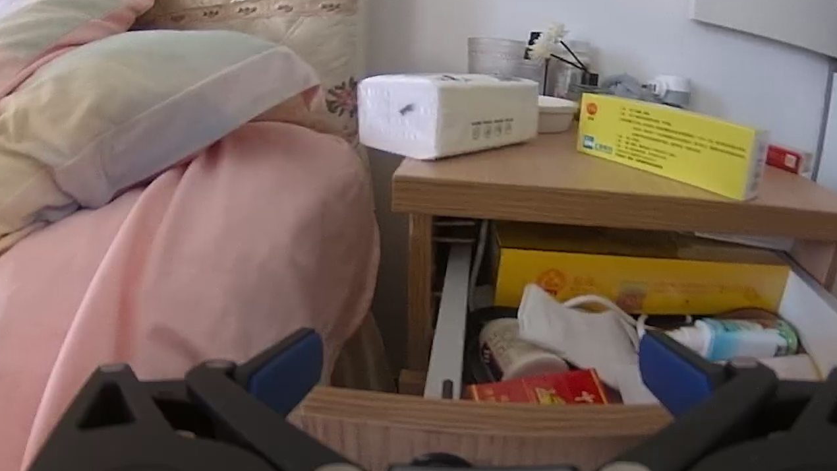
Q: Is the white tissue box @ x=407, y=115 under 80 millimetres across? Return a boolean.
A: true
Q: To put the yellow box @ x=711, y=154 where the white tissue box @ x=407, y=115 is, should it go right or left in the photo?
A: left
